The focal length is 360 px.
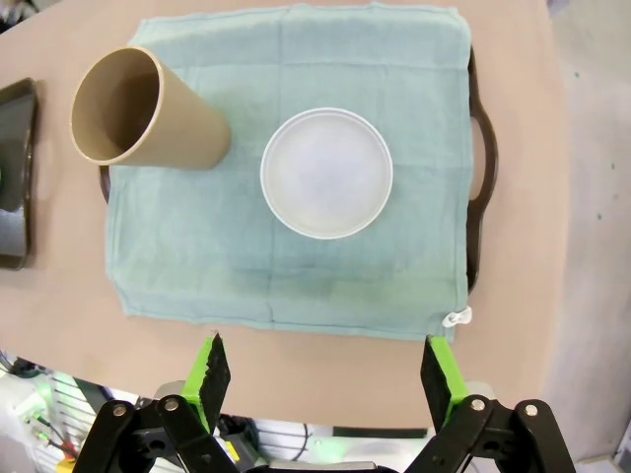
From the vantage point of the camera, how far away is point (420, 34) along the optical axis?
302 millimetres

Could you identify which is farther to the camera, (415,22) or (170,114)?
(415,22)

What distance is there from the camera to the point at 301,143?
1.066 ft

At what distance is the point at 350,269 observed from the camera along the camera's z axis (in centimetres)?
35.1

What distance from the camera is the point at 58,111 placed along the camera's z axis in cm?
42.2

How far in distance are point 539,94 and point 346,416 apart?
415 mm

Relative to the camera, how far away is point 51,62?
41.6cm

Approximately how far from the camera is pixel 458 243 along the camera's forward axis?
0.316m

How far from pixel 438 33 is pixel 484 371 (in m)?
0.357

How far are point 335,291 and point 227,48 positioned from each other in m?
0.286

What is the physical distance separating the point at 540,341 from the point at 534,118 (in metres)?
0.237

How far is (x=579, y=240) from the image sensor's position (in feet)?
3.309

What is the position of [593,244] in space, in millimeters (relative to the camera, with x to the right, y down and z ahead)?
(1026, -9, 996)

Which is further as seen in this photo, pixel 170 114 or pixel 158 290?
pixel 158 290

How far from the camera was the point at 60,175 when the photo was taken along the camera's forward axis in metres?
0.437

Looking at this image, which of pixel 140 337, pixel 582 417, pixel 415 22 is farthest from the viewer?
pixel 582 417

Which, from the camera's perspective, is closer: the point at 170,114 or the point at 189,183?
the point at 170,114

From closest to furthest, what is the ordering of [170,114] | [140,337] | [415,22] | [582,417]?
1. [170,114]
2. [415,22]
3. [140,337]
4. [582,417]

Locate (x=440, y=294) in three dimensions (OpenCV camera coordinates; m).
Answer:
(0.126, 0.044, 0.322)

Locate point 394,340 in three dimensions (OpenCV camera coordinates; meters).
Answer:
(0.091, 0.096, 0.355)

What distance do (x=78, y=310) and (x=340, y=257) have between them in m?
0.394

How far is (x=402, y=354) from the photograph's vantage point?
0.358 metres

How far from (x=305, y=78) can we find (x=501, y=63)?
20.6cm
